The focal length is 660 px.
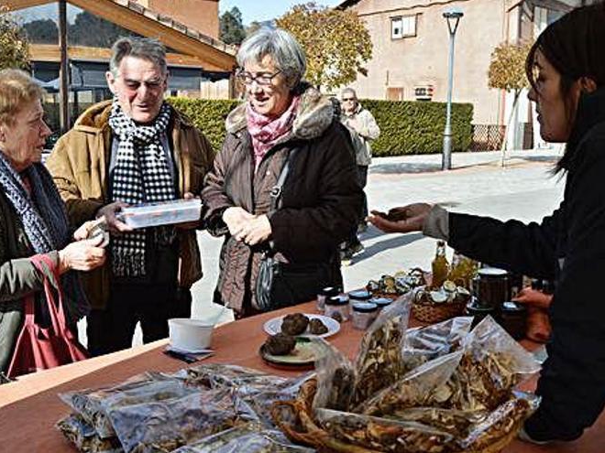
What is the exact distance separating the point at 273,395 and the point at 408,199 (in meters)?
10.5

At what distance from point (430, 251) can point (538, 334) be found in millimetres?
5605

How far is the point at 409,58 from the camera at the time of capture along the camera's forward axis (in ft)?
91.0

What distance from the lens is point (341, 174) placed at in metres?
2.50

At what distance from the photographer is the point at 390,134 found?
67.9 ft

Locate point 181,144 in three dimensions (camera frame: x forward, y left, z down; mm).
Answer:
(2748, 500, -340)

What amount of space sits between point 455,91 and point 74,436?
86.4ft

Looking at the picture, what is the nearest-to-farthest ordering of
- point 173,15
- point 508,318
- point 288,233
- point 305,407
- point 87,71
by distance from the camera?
point 305,407, point 508,318, point 288,233, point 87,71, point 173,15

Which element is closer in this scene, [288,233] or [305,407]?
[305,407]

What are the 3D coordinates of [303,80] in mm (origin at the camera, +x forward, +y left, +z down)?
(2696, -6, -595)

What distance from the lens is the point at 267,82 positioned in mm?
2506

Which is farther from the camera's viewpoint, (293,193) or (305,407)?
(293,193)

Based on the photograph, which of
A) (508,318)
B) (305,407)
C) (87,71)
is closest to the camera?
(305,407)

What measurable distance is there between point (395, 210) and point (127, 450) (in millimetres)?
1308

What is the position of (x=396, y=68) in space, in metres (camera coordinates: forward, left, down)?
(28.18, -3.99, -6.74)

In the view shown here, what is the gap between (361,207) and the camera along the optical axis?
2.59 metres

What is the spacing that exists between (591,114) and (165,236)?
5.92 ft

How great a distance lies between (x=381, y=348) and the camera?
123 cm

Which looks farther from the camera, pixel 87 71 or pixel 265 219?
pixel 87 71

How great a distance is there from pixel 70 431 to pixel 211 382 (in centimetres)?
31

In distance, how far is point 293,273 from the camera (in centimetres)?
250

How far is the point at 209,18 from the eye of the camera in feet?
68.4

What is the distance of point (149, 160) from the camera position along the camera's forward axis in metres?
2.66
